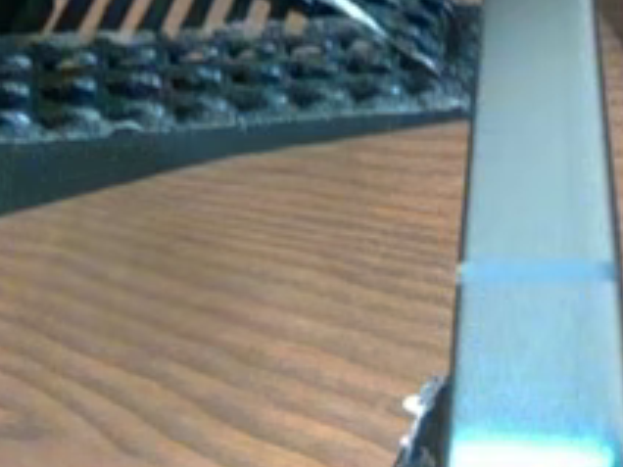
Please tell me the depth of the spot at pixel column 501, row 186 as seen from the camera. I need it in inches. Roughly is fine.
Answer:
3
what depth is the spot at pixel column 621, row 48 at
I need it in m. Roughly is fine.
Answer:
0.21
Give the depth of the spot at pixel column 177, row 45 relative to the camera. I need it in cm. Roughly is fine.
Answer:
11
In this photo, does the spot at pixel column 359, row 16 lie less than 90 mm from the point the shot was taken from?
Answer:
no
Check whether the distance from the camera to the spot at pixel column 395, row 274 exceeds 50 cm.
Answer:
no
